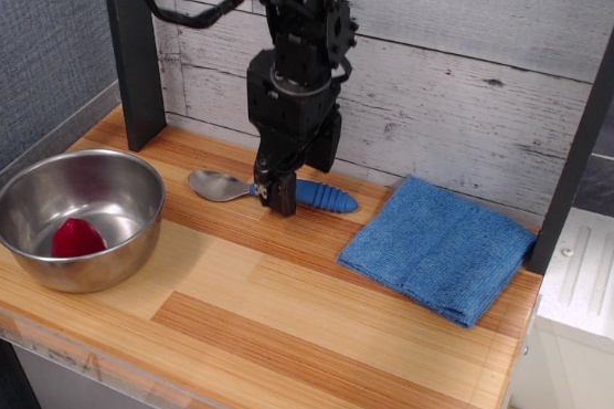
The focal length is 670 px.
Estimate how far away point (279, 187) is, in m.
0.469
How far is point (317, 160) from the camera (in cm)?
53.2
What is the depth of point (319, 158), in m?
0.528
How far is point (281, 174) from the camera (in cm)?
46.4
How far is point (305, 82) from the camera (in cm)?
42.4
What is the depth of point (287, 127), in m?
0.459
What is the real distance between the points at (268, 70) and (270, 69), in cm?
0.1
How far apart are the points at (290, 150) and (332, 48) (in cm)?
8.0
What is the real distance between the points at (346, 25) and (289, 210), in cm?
14.0
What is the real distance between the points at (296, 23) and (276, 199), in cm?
13.3
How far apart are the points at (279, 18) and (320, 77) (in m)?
0.044
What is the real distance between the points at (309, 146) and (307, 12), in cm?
14.2
